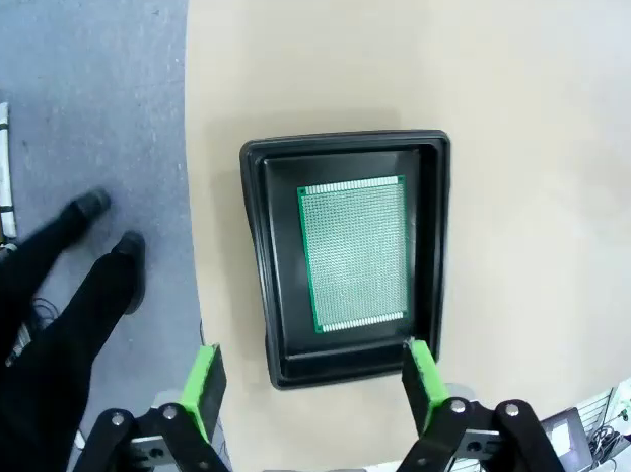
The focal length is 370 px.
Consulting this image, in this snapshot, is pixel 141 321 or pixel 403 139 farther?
pixel 141 321

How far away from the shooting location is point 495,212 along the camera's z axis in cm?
28.5

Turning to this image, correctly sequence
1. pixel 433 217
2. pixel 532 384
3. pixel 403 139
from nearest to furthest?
pixel 403 139
pixel 433 217
pixel 532 384

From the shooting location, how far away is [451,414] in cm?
8.9

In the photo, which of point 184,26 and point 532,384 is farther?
point 184,26

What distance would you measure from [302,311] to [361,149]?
13.2cm

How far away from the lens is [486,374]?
13.22 inches

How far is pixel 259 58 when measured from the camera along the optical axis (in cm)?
22.9

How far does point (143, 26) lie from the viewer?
0.925m

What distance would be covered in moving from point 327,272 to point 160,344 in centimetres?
116.9

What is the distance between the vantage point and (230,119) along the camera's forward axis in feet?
0.782

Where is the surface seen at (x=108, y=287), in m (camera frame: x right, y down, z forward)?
(-0.546, 0.133, 0.848)

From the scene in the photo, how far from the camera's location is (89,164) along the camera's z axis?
3.308ft

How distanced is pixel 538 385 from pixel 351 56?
0.411 meters

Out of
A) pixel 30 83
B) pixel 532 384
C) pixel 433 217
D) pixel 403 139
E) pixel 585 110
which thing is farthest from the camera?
pixel 30 83

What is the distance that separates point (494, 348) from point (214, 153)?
31.6 centimetres

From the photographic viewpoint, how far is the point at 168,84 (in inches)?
38.91

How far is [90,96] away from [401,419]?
119.7cm

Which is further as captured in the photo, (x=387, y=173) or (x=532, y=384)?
(x=532, y=384)

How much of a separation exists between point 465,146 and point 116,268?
97.5cm

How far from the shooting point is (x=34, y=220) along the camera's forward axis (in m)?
1.018

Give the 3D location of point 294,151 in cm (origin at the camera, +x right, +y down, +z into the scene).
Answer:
(-1.3, -5.3, 22.2)

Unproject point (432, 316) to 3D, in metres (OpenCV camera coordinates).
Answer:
(0.090, 0.062, 0.267)
